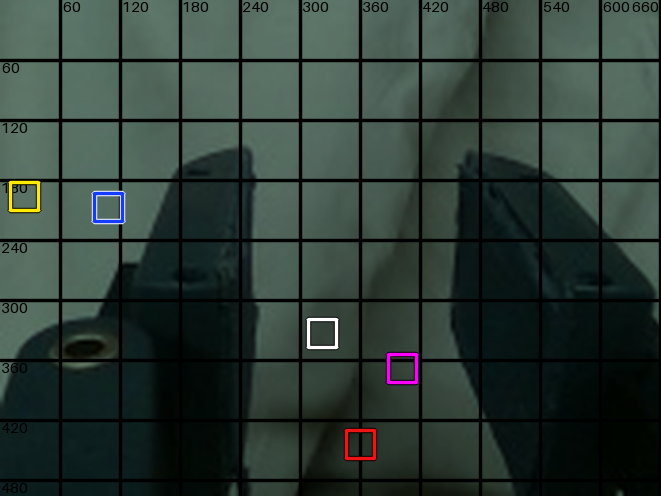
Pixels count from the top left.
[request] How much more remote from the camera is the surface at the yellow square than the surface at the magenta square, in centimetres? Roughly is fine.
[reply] 3
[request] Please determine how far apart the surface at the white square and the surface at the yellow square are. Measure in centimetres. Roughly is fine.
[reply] 7
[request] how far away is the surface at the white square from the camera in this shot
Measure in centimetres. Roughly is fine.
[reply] 13
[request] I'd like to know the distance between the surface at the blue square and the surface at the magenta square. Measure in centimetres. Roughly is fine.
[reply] 7
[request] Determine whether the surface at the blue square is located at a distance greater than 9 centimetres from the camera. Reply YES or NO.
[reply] YES.
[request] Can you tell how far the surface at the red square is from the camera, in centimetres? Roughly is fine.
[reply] 12
